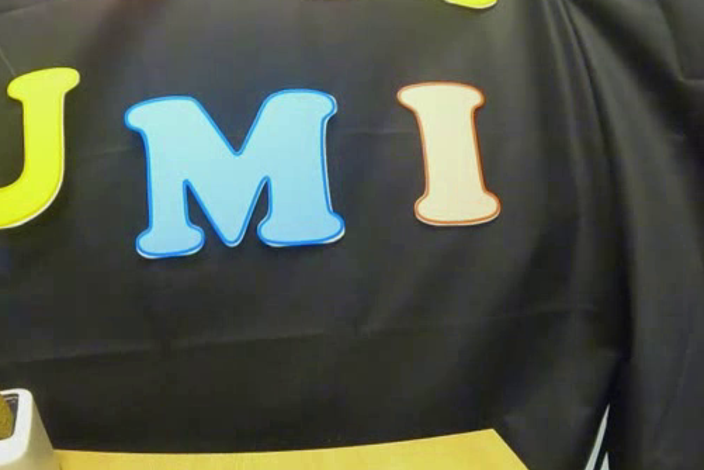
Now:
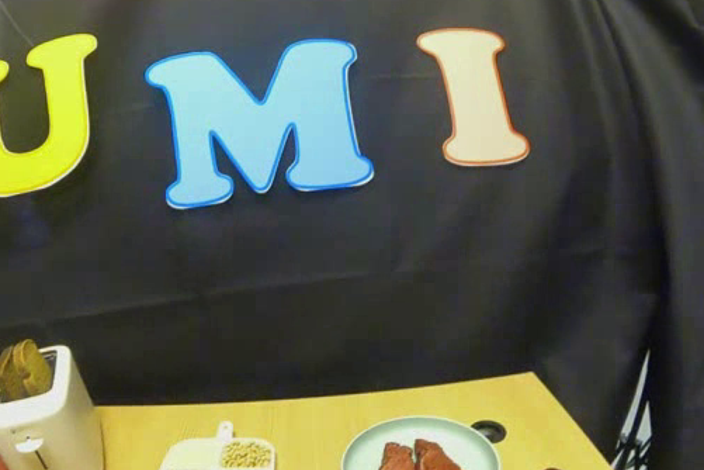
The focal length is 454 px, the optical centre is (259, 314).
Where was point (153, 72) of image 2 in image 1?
[133, 114]
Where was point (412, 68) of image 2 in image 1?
[390, 123]
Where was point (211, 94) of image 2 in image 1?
[189, 142]
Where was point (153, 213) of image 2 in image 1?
[123, 259]
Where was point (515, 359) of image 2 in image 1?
[475, 417]
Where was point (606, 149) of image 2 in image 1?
[577, 207]
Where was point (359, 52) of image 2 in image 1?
[339, 105]
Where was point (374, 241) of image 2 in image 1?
[341, 297]
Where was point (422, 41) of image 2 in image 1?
[402, 95]
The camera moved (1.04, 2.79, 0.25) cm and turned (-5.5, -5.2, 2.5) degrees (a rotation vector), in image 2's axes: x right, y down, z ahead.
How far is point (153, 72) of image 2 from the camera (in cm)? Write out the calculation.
In image 1: (133, 114)
Lens distortion: too large to triangulate
Depth by eye: about 63.8 cm
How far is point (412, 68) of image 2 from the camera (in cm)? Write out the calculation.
In image 1: (390, 123)
Lens distortion: too large to triangulate
Depth by eye: about 64.1 cm
